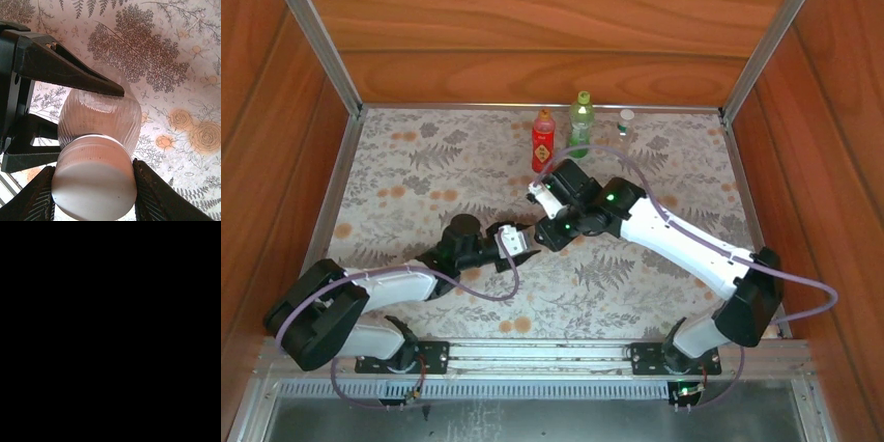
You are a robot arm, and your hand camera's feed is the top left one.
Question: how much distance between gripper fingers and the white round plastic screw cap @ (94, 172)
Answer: 0.8in away.

